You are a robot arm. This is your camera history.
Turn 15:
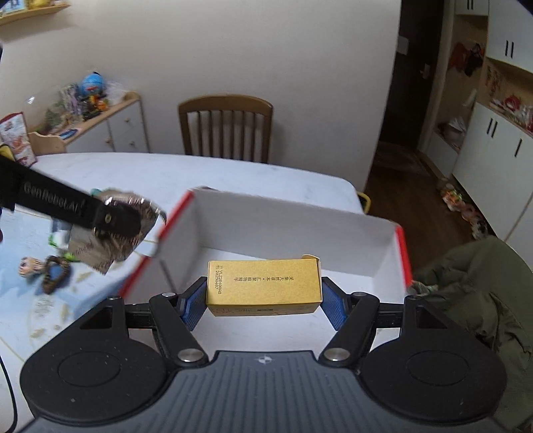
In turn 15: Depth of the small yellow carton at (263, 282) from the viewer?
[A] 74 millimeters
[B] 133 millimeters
B
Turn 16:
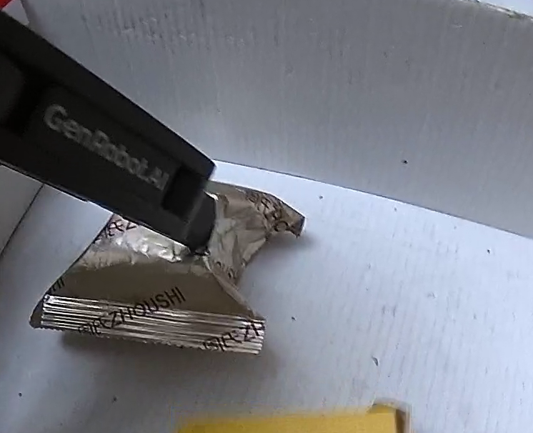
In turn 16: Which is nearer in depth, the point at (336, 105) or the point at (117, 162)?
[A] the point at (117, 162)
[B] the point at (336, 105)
A
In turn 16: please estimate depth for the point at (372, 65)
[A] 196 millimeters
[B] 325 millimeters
A
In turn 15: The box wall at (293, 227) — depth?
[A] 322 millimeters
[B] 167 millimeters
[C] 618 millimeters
A
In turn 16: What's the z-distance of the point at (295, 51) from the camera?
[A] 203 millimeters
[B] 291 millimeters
A
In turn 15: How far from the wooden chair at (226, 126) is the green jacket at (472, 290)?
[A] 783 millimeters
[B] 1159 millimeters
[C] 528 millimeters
B
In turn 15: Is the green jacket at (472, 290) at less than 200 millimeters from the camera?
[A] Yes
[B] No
B
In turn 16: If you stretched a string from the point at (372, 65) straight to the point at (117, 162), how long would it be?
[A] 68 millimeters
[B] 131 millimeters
B
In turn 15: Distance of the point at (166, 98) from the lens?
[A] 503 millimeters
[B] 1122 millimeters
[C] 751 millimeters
B
